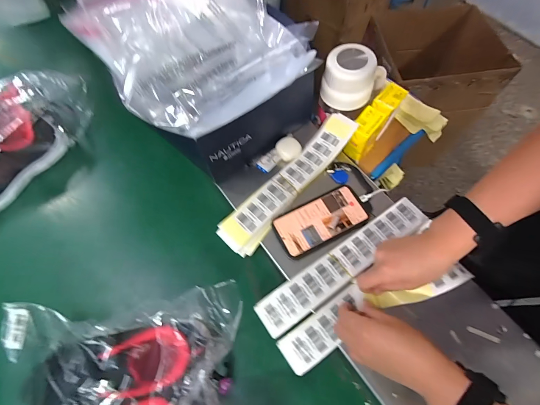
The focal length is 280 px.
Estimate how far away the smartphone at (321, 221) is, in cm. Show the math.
Edges: (280, 241), (360, 200)
True span across the view ≈ 15.9 cm
Apparent span = sqrt((360 - 280)^2 + (241 - 200)^2) = 90 px
Depth = focal length * true span / apparent span = 280 * 15.9 / 90 = 49.5 cm
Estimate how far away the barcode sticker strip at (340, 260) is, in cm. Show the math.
Edges: (263, 323), (415, 205)
True span across the view ≈ 31.1 cm
Apparent span = sqrt((415 - 263)^2 + (323 - 205)^2) = 192 px
Depth = focal length * true span / apparent span = 280 * 31.1 / 192 = 45.4 cm
